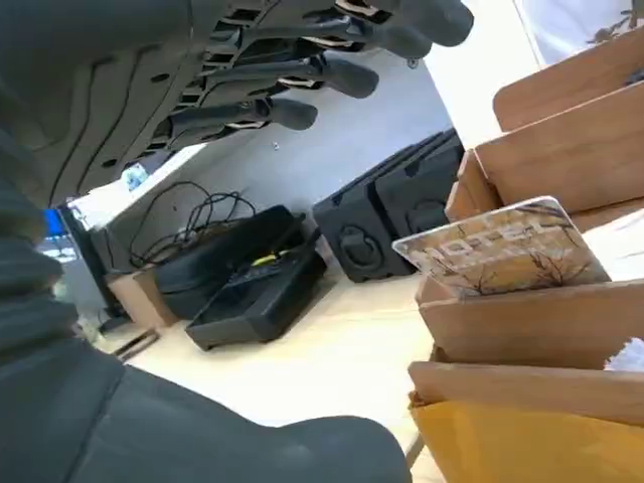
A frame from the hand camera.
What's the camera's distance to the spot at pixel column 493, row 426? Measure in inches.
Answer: 5.6 inches.
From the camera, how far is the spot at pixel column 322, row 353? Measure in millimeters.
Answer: 378 millimeters.
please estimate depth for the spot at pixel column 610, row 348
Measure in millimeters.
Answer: 126 millimeters.
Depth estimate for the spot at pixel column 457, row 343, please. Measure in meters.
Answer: 0.168 meters.
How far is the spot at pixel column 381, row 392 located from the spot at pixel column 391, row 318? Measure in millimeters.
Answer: 97 millimeters.
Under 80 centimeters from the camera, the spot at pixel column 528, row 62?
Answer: Yep.
